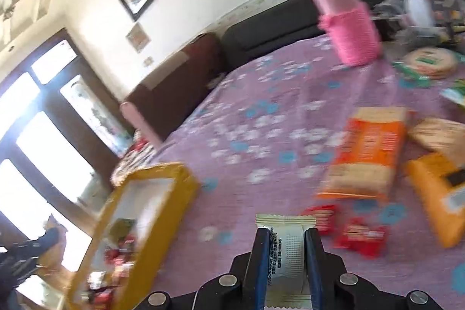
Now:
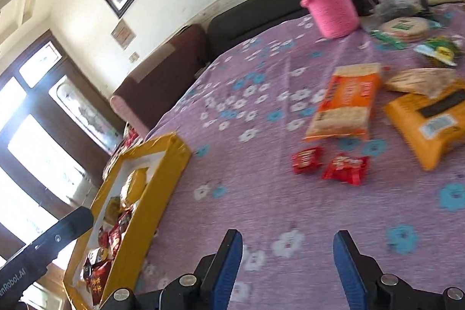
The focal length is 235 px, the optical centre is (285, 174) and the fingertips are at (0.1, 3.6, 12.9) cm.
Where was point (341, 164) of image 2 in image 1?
[356, 234]
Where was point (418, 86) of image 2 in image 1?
[446, 149]
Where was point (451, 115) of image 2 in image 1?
out of view
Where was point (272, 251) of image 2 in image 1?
out of view
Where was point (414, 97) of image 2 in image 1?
[440, 158]
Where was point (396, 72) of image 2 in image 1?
[420, 118]
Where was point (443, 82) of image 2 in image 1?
out of view
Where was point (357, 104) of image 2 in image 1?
[378, 161]
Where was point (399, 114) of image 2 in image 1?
[422, 176]
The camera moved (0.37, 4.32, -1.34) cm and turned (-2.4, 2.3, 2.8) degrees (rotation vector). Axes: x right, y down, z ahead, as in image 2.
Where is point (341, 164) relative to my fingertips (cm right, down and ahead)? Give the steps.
Match in image 1: (356, 234)
Lens distortion: small
Corrected for the turn = (356, 234) rotated by (2.4, -2.3, -2.8) degrees = (348, 220)
Shift in y = 220 − 164 = 56 px
Pixels from centre = 220 − 174 = 46 px
Depth = (focal length × move down − pixels from centre × move ahead) / shift = (235 × 4.32 − 46 × (-1.34)) / 56 = (1015.2 − (-61.64)) / 56 = 1076.84 / 56 = 19.2 cm
Right of the camera = (x − centre x) × depth / focal length = (341 − 285) × 19.2 / 235 = 4.6 cm
Down from the camera = (y − centre y) × depth / focal length = (164 − 174) × 19.2 / 235 = -0.8 cm
From the fingertips = (right, down, depth) − fingertips = (4.6, -0.8, 19.2) − (0.1, 3.6, 12.9) = (4.5, -4.4, 6.3) cm
Between the fingers? no
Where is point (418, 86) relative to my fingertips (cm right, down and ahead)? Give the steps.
Match in image 1: (446, 149)
Lens distortion: too large to triangulate
Depth ≈ 17.1 cm
Right of the camera ≈ 11.6 cm
Down from the camera ≈ -7.8 cm
From the fingertips = (right, down, depth) − fingertips = (11.6, -7.8, 17.1) − (0.1, 3.6, 12.9) = (11.5, -11.4, 4.2) cm
Between the fingers? no
